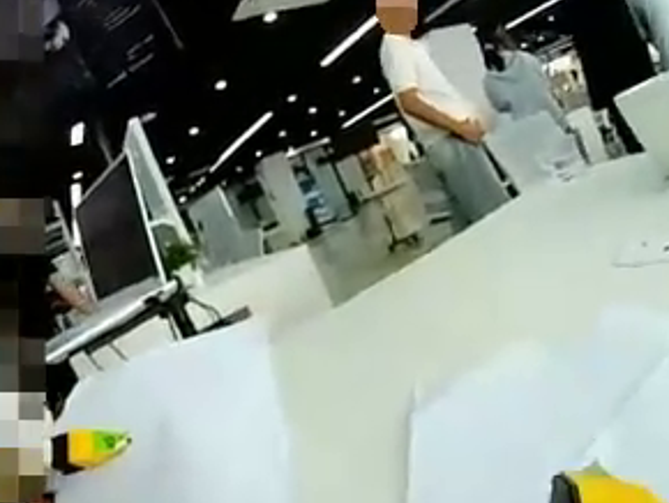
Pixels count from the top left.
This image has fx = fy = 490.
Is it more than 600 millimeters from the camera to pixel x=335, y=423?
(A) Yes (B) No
B
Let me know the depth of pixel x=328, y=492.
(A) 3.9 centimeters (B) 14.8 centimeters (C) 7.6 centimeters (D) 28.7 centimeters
D
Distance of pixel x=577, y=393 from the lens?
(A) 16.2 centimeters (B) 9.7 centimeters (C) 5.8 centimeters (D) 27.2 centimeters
D
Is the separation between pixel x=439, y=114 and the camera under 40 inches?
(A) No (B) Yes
A
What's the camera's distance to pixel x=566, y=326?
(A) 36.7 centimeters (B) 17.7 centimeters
A
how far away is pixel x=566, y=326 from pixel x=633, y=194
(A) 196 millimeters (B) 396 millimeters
B
